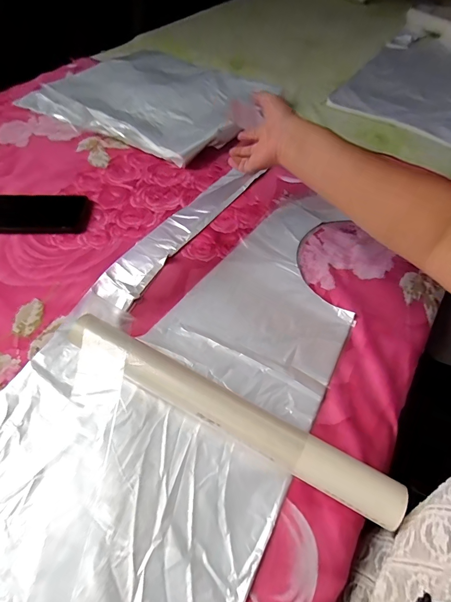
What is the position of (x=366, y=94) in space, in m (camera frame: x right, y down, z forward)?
(0.303, -0.444, 0.742)

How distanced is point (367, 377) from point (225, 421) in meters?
0.173

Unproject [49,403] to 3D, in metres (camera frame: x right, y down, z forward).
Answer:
(-0.185, 0.108, 0.363)

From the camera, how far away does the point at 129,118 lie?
658 millimetres

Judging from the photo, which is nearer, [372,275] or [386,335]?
[386,335]

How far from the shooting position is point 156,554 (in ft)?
0.956

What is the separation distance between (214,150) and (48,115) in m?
0.339

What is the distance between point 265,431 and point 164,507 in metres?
0.114

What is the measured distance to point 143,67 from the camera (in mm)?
762

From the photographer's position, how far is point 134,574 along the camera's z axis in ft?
0.926

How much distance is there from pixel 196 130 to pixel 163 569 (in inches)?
25.18

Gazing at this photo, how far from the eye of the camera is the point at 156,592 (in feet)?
0.907

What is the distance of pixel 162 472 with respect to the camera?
329mm

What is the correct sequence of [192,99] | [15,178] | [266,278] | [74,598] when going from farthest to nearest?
1. [192,99]
2. [15,178]
3. [266,278]
4. [74,598]

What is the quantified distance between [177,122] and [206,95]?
9.8cm

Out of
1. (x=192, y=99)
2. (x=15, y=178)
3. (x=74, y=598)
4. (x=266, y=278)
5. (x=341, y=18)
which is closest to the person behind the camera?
(x=74, y=598)

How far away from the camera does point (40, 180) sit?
56.6 cm

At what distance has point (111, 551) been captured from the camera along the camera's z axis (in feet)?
0.954

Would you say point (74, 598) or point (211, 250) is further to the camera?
point (211, 250)

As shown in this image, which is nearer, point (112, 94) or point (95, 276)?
point (95, 276)

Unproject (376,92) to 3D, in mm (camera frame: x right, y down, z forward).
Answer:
(333, -459, 759)

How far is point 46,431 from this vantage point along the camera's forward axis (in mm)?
345

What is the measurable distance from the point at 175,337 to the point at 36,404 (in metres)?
0.160
